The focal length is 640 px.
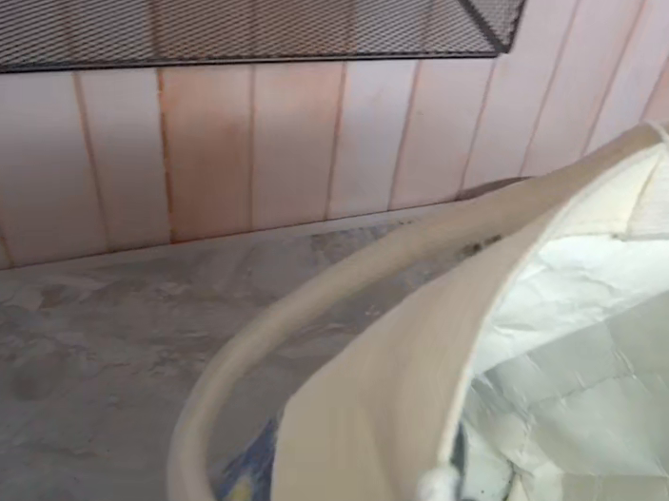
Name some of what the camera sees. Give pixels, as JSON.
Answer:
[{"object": "rope handle", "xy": [198, 453]}]

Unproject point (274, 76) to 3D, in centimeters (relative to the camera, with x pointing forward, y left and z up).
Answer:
(48.3, 4.2, 12.5)

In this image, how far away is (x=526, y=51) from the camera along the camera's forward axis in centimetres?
52.4

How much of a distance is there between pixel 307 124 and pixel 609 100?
1.000 feet

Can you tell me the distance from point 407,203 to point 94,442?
0.318 meters

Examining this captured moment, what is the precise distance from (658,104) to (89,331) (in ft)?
1.816

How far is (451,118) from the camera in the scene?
556mm

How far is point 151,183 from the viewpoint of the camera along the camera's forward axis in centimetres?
52.8

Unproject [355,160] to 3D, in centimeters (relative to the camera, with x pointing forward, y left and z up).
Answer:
(56.4, -2.2, 7.7)

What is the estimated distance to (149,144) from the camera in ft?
1.642

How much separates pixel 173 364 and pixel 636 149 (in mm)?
396

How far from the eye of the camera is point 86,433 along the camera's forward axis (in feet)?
1.500

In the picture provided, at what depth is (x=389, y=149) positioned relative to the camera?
22.27 inches

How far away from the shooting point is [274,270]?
0.542 m

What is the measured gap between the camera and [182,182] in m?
0.534
